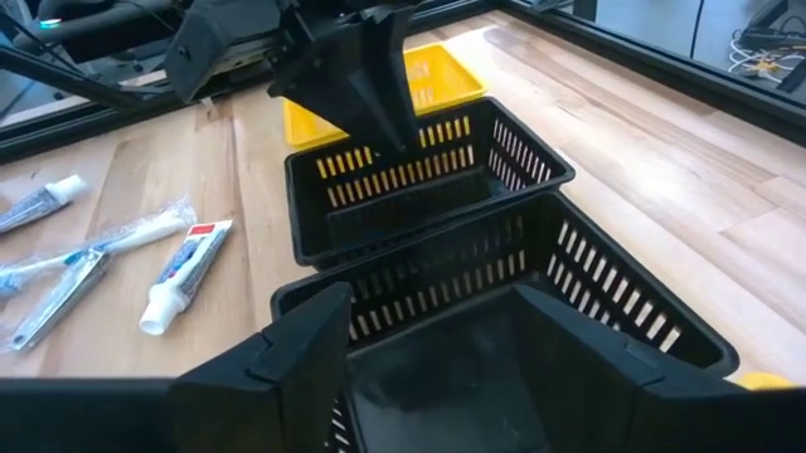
If you kept only the pixel columns with index below width / 2, would the toothpaste tube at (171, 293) still be visible?
Answer: yes
Relative to the toothpaste tube, does the gripper go away from or toward it when sliding slightly left in the camera's view?
Answer: toward
